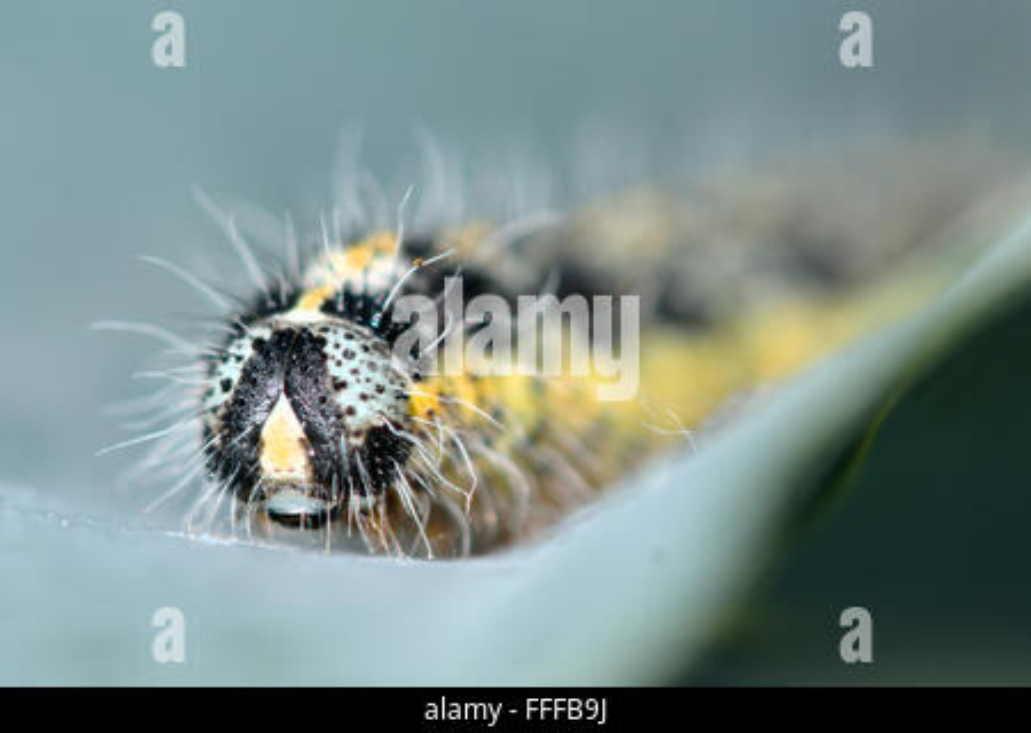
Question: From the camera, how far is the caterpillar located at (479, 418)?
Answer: Approximately 3 cm

